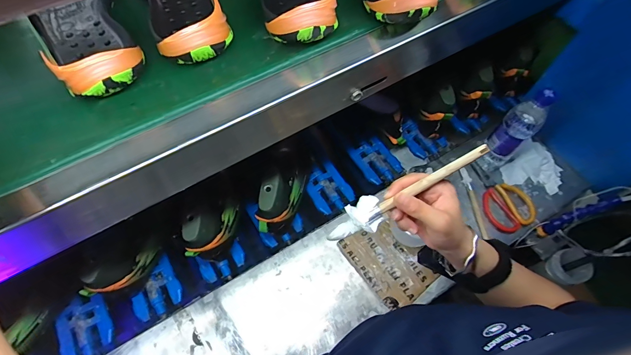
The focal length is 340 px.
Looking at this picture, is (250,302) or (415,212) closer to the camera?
(415,212)

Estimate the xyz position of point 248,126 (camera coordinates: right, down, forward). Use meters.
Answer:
(-0.152, -0.114, 0.764)

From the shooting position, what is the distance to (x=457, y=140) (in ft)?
3.428

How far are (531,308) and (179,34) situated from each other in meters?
0.427

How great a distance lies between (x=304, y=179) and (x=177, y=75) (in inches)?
17.10

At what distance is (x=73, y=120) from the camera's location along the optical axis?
37.0 cm

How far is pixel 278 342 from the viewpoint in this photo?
62.0 centimetres

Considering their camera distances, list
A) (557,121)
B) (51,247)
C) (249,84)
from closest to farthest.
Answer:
(249,84) → (51,247) → (557,121)

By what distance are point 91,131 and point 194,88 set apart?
0.117m

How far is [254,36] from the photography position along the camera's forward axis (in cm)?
43.2

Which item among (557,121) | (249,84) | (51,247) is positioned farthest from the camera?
(557,121)

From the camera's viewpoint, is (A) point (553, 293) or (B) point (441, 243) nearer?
(B) point (441, 243)

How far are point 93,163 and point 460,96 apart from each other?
0.850 metres

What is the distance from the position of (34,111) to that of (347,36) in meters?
0.373

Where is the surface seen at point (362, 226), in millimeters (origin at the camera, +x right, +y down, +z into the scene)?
(50, 52, 362)

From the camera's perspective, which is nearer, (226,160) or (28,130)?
(28,130)

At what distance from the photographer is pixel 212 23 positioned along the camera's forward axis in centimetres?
37.1

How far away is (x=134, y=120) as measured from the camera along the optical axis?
36.9 cm

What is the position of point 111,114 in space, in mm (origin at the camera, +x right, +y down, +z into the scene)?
(-223, -69, 372)

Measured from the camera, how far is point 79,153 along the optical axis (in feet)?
1.149

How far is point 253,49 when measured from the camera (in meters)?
0.418

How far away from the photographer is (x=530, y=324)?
268 mm

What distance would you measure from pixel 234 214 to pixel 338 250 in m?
0.232
